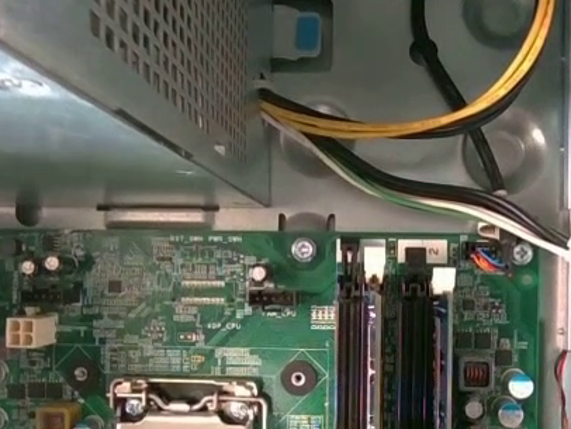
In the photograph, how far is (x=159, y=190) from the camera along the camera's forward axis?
0.523ft

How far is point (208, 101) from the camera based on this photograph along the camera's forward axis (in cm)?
12.4

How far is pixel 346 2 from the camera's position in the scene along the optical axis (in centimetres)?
20.4

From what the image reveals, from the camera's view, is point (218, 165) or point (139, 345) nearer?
point (218, 165)

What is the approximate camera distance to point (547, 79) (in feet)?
0.628

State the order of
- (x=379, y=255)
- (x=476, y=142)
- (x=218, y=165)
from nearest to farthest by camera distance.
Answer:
(x=218, y=165)
(x=379, y=255)
(x=476, y=142)

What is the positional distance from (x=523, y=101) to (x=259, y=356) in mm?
127

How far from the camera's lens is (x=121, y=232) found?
197mm

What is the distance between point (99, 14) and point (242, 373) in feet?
0.450

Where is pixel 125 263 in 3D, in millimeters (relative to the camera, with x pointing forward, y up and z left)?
(196, -17, 54)

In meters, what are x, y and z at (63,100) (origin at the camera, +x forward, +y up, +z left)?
(0.071, 0.013, 0.026)

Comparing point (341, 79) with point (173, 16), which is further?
point (341, 79)

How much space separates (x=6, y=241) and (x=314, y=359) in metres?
0.114

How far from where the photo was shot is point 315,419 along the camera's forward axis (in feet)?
0.593

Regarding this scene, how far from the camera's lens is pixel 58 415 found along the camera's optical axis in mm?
187

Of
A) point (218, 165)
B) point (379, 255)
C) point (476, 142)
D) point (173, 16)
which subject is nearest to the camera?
point (173, 16)

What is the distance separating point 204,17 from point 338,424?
12.5cm

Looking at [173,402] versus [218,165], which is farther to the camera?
[173,402]

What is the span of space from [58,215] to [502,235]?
155 mm

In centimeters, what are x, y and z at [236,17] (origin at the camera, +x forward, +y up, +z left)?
(15.1, 5.1, 1.2)

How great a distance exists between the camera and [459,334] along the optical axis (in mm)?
176

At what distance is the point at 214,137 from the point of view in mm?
129

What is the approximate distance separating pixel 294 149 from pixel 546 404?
12.4cm
